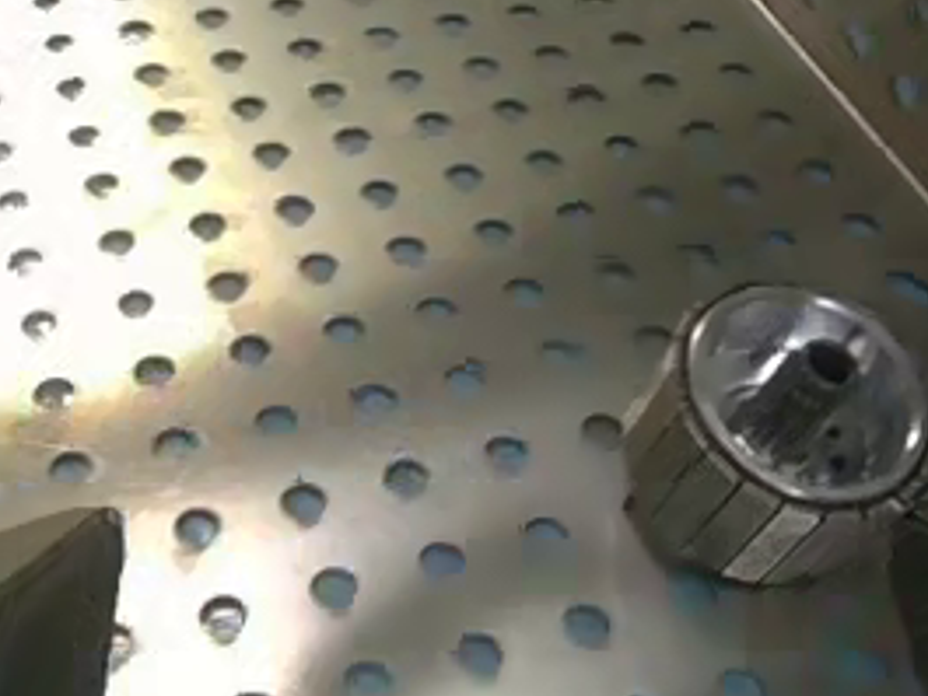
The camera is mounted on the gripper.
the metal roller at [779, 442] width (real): 1.4 inches
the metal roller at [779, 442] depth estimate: 6.7 inches
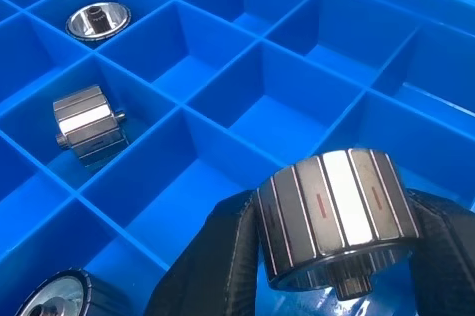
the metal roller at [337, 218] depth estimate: 3.2 inches
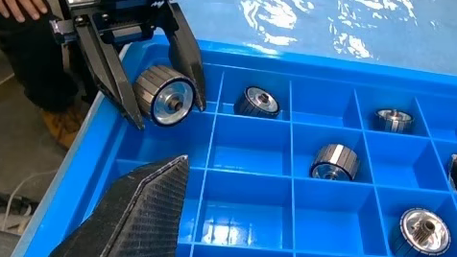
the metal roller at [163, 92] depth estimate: 9.0 inches
